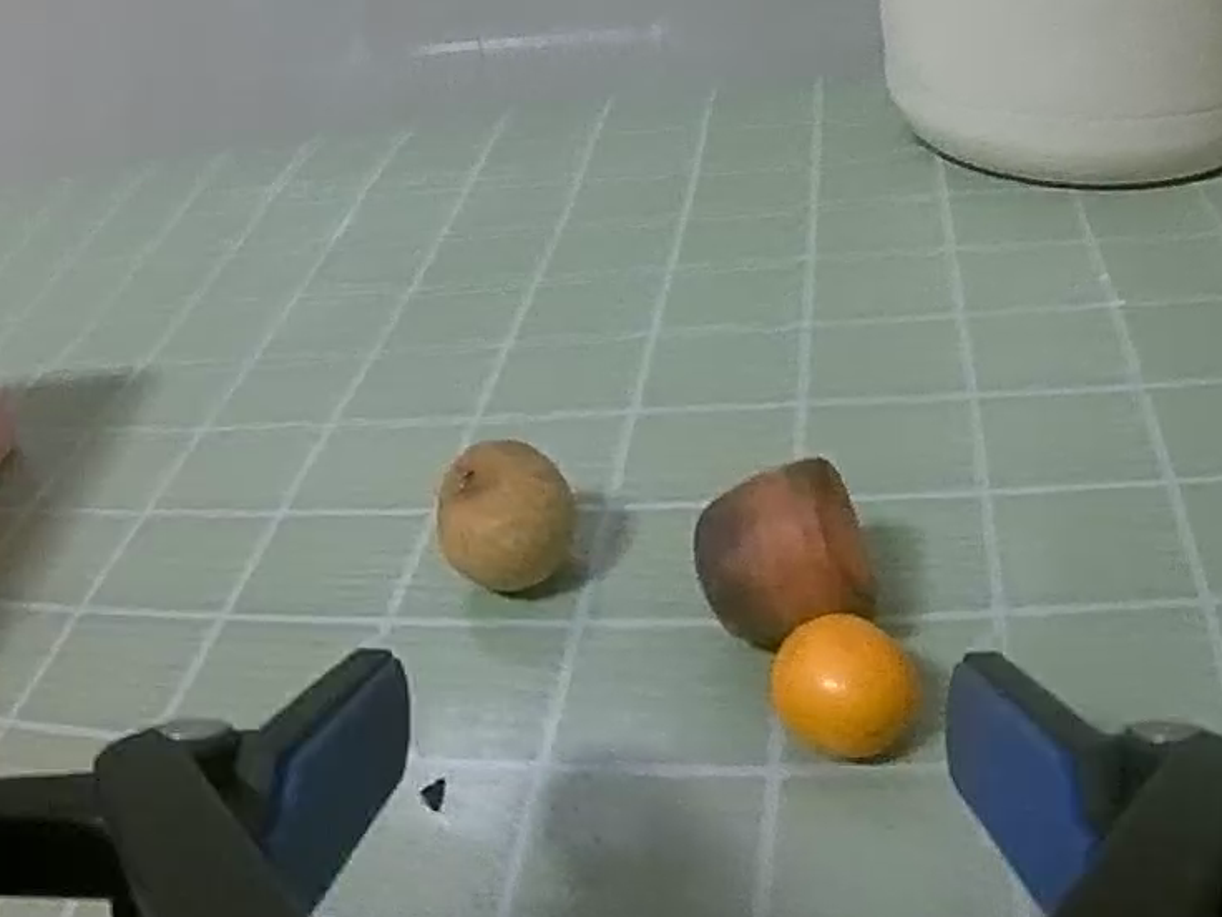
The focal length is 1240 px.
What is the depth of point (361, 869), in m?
0.177
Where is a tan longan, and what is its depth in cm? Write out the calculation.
Pixel: (508, 517)
Endpoints: (503, 595), (510, 441)
Size in pixels = sqrt((510 - 503)^2 + (595 - 441)^2) = 154 px
Real size ≈ 2.8 cm
Distance from the camera = focal length * real size / size in pixels = 1240 * 2.8 / 154 = 22.5 cm
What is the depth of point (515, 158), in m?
0.411
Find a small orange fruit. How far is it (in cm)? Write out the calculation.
Pixel: (845, 686)
Endpoints: (841, 762), (852, 613)
Size in pixels = sqrt((852 - 841)^2 + (762 - 613)^2) = 149 px
Real size ≈ 2.3 cm
Distance from the camera = focal length * real size / size in pixels = 1240 * 2.3 / 149 = 19.1 cm
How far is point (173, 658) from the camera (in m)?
0.222
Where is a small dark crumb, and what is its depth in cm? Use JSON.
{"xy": [434, 799], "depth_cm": 18.7}
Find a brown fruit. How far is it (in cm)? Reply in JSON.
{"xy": [787, 575], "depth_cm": 18.8}
